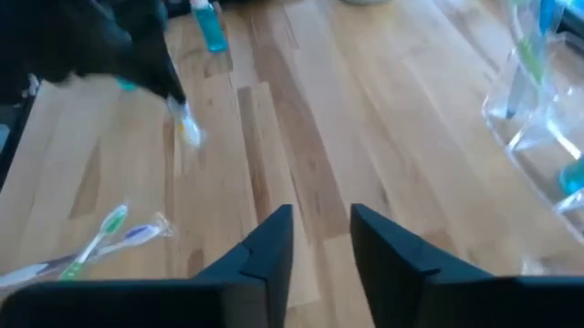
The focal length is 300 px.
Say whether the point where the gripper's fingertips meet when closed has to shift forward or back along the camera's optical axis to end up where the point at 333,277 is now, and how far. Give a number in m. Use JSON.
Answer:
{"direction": "forward", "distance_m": 0.148}

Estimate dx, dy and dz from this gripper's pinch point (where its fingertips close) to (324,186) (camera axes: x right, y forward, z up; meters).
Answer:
(0.017, 0.194, -0.006)

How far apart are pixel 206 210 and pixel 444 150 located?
0.841ft

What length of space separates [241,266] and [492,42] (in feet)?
1.452

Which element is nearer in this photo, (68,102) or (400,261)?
(400,261)

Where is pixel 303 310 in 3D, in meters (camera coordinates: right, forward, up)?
(0.004, 0.247, -0.124)

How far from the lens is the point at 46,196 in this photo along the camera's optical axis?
35.0cm

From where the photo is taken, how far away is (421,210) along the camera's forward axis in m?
0.276

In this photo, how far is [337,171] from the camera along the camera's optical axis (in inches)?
12.21

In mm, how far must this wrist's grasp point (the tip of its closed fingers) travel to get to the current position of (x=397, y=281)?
45

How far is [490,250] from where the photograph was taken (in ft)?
0.817

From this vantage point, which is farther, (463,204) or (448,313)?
(463,204)

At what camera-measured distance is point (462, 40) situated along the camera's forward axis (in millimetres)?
383

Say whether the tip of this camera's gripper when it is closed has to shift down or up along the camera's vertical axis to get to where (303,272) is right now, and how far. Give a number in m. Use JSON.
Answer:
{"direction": "down", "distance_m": 0.080}

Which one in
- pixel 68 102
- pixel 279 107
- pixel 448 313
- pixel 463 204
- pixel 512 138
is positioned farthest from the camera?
pixel 68 102

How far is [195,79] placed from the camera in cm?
42.0

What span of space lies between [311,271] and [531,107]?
28.4cm

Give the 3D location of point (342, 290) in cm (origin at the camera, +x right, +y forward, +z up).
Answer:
(3.8, 25.0, -10.9)

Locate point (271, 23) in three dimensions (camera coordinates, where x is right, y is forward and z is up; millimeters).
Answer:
(-42, 464, 221)

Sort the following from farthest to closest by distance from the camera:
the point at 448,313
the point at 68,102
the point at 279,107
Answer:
the point at 68,102
the point at 279,107
the point at 448,313

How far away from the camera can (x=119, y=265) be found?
0.953ft

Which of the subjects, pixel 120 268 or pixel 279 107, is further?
pixel 279 107

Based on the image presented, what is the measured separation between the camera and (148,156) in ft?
1.178

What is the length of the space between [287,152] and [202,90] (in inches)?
6.61

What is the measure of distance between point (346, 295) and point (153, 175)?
0.250m

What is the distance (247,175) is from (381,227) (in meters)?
0.254

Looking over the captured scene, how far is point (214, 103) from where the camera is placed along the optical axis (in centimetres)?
38.9
